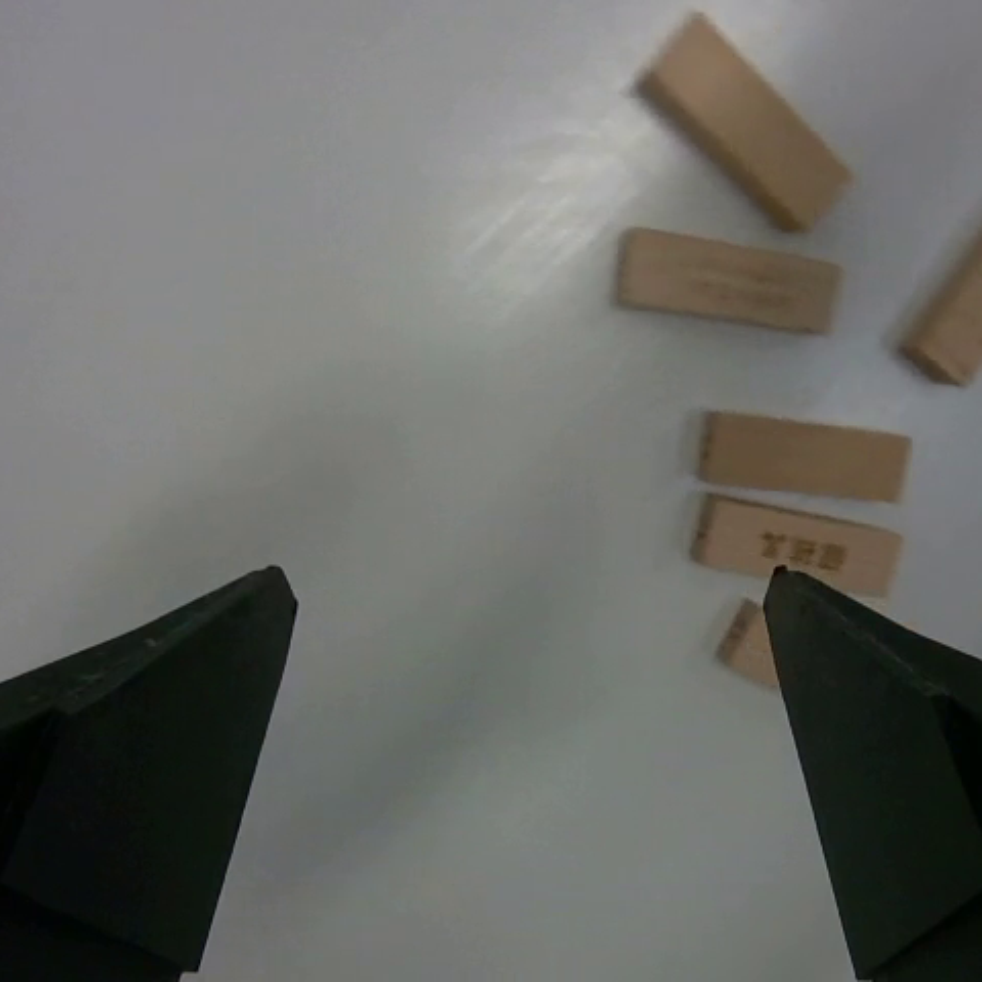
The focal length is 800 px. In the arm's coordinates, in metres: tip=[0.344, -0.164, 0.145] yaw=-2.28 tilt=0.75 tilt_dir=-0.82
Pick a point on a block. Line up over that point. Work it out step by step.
Block: at (700, 80)
Where the gripper would land: (499, 493)
Error right in the image ≈ 0.066 m
Error up in the image ≈ 0.135 m
Image right, in the arm's axes = (cos(yaw), sin(yaw)) = (cos(-2.28), sin(-2.28)) = (-0.651, -0.759)
Image up, in the arm's axes = (-sin(yaw), cos(yaw)) = (0.759, -0.651)
Move = error right * image right + error up * image up = 0.066 * (-0.651, -0.759) + 0.135 * (0.759, -0.651) = (0.059, -0.138) m
Goal = tip + move = (0.344, -0.164) + (0.059, -0.138) = (0.403, -0.302) m
Distance to move = sqrt(0.059^2 + (-0.138)^2) = 0.150 m
Lined up before moving (within 0.02 m)? 0.150 >= 0.02, so no
